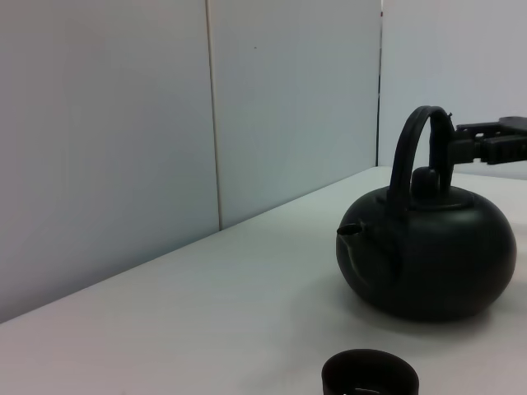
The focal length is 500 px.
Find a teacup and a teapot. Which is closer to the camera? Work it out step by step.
Teacup: pixel (369, 378), depth ~ 29.1 cm
Teapot: pixel (428, 259), depth ~ 34.7 cm
Comparison: 29.1 < 34.7
Closer: teacup
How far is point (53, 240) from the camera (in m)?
0.445
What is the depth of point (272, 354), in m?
0.348
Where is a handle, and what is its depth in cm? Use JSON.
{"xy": [412, 156], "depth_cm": 35.4}
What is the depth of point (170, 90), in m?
0.513
